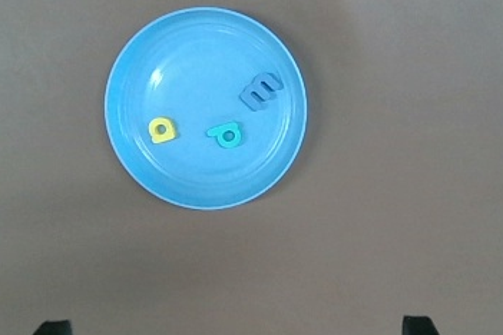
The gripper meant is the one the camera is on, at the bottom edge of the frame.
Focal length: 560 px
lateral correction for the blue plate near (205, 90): Left.
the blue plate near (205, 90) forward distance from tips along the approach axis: 40.2 centimetres.
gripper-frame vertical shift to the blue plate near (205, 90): Up: 5.6 centimetres.
